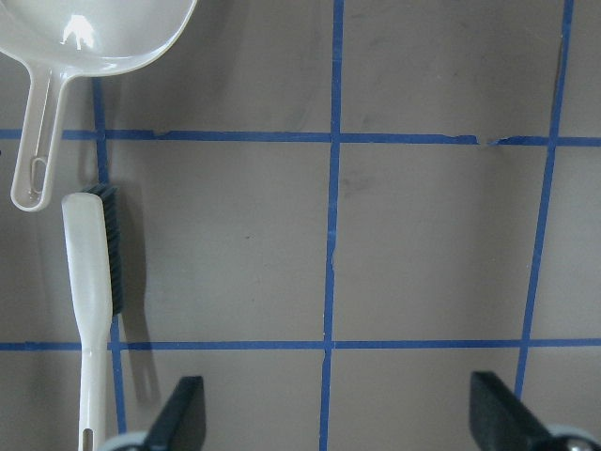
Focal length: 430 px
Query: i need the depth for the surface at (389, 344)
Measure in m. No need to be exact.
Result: 0.51 m.
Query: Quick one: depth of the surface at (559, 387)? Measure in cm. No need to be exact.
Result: 53 cm.
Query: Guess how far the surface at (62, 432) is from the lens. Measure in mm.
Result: 518 mm.
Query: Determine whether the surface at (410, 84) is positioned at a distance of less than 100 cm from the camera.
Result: Yep.
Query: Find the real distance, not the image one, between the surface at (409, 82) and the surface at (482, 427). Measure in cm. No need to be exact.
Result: 38 cm.
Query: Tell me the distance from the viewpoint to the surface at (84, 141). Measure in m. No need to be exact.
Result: 0.45 m.
